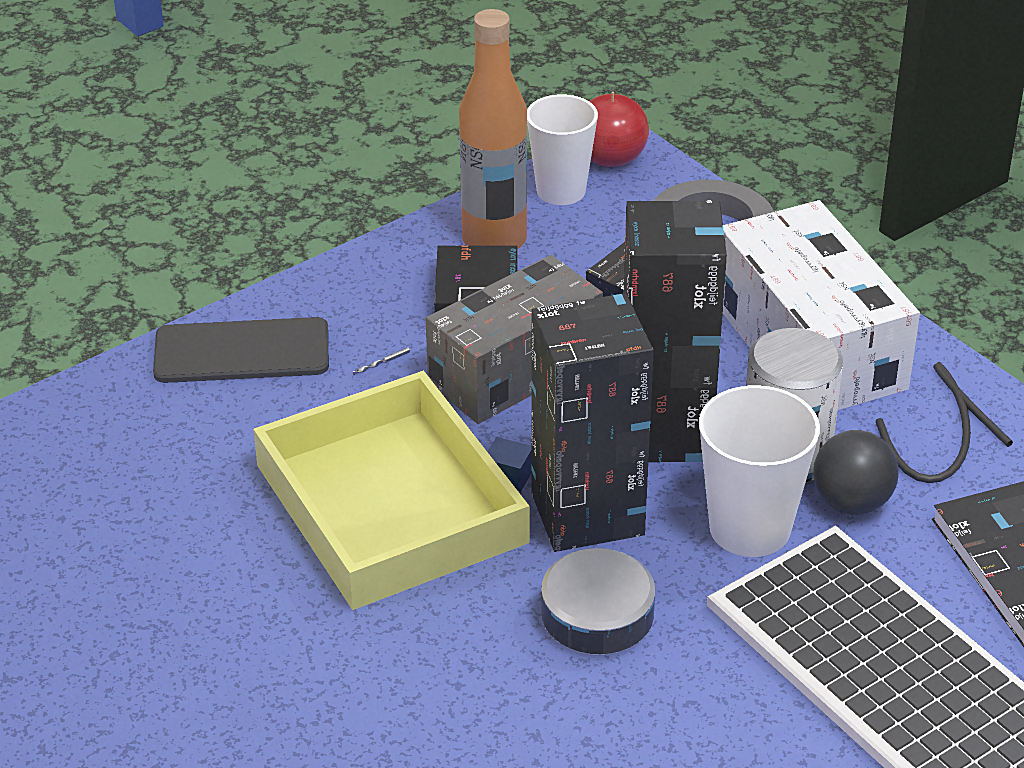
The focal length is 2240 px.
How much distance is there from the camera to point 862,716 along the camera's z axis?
1.598 metres

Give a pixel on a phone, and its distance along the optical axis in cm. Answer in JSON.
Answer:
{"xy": [241, 349], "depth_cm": 192.3}

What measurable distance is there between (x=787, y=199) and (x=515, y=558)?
6.069 feet

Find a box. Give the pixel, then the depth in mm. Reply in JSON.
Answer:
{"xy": [590, 421], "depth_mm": 1665}

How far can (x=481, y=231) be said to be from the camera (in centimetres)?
202.1

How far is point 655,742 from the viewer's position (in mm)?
1600

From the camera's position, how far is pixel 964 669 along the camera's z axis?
1.628 metres

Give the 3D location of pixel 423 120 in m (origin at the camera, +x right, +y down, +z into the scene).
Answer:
(-0.145, -0.431, 3.662)

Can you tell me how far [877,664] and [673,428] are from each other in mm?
274

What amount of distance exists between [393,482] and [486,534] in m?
0.116

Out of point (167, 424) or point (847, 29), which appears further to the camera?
point (847, 29)

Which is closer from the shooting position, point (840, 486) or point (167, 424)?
point (840, 486)

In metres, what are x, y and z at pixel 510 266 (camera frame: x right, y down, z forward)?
(-0.001, -0.104, 1.978)

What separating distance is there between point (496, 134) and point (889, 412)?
41.6 centimetres

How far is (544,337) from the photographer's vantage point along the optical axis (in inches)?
64.81

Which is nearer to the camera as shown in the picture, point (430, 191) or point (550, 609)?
point (550, 609)

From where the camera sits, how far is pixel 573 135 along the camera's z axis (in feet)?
6.673

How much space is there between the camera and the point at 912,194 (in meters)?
3.364

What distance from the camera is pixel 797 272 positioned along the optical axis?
6.156 ft
